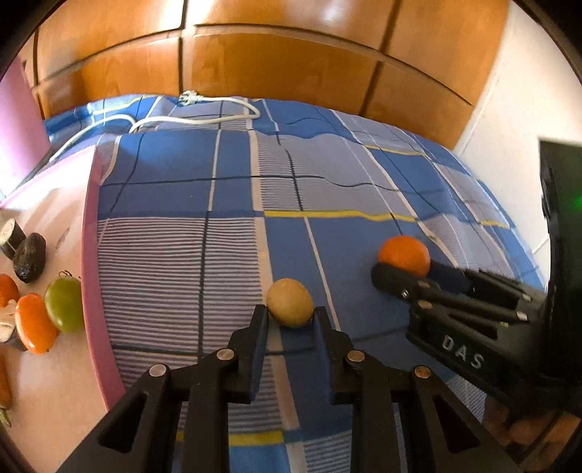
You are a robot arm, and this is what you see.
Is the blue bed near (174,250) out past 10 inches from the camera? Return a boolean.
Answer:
False
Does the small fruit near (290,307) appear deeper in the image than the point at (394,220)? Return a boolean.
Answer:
False
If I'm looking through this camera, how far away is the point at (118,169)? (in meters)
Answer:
0.182 meters, roughly.
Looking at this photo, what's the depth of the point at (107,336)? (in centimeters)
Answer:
Looks like 9.2 centimeters.
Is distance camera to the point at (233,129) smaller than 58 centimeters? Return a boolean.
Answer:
True
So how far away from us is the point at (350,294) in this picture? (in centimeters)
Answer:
It's roughly 14.4 centimeters from the lens.
